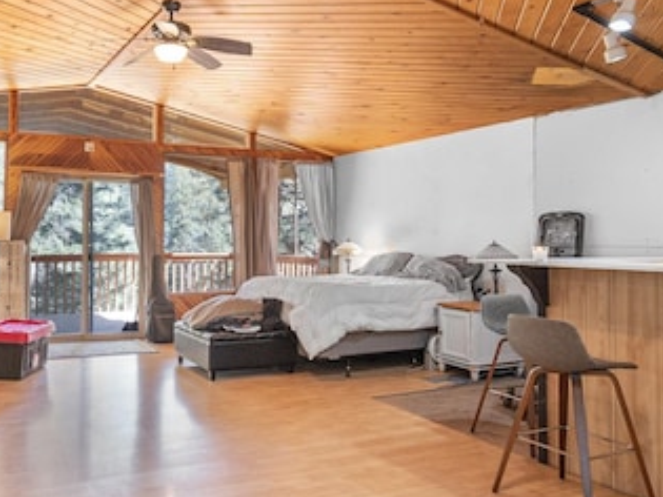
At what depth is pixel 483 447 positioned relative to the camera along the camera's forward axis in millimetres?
3694

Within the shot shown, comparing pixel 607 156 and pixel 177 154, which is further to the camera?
pixel 177 154

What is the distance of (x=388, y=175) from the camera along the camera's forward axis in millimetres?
7973

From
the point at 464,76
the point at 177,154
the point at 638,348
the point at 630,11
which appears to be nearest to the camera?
the point at 638,348

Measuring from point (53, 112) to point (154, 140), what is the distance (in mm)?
1253

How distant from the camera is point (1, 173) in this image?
6221 mm

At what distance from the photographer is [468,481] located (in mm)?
3171

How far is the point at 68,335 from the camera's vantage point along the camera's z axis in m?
6.62

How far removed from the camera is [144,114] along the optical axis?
23.6 ft

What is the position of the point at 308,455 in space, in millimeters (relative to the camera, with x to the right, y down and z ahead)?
(-156, 1129, 3366)

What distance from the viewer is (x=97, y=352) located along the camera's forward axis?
591cm

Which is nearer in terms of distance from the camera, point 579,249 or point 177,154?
point 579,249

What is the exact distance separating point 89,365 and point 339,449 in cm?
297

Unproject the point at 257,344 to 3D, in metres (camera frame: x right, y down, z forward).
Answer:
(-0.68, 0.83, 5.25)

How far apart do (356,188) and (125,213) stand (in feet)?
10.4

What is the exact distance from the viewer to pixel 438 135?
23.9 ft

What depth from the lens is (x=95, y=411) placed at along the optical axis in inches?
156

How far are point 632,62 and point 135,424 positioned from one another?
171 inches

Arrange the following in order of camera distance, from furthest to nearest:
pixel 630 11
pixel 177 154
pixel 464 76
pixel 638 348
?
pixel 177 154 → pixel 464 76 → pixel 630 11 → pixel 638 348

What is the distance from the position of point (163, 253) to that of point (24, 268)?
1628mm

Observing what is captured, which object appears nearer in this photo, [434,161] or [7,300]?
[7,300]

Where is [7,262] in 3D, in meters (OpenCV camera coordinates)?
(-3.44, 0.15, 5.84)

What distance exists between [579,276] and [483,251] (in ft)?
10.1
